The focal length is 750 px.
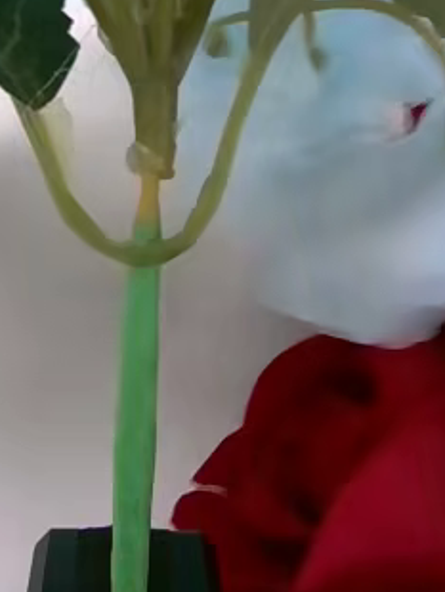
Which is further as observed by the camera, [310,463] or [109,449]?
[109,449]

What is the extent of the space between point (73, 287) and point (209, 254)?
35 mm

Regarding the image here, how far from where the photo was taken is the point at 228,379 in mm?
187

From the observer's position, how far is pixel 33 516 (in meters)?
0.171

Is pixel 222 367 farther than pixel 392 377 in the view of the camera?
Yes

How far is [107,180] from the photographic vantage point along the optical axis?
0.191 metres

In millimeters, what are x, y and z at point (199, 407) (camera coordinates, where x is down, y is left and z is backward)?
(26, 6, -184)

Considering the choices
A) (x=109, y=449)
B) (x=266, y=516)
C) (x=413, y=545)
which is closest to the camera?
(x=413, y=545)

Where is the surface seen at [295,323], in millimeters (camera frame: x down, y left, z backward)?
(6, -18, -194)

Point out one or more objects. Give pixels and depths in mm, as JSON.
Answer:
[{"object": "red rose", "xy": [421, 560], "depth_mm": 116}]

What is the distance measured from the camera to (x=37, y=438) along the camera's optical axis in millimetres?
174

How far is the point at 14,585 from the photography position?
167 mm

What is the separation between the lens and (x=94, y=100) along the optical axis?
0.195 m

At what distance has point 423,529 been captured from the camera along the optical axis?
0.115 m

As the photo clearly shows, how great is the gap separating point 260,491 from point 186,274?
63mm

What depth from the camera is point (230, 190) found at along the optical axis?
0.630 ft

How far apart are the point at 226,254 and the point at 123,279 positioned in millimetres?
27

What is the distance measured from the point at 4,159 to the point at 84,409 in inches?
2.60
